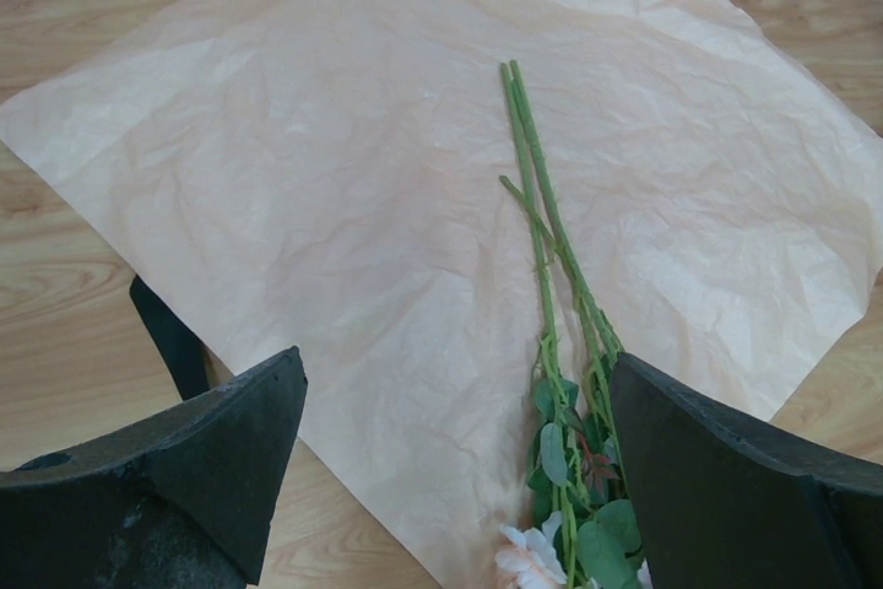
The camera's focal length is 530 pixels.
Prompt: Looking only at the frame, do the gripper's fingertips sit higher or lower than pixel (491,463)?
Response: higher

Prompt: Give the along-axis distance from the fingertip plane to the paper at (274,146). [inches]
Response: 9.3 in

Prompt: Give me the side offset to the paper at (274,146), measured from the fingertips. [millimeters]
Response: 131 mm to the left

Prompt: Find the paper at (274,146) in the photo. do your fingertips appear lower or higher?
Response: lower

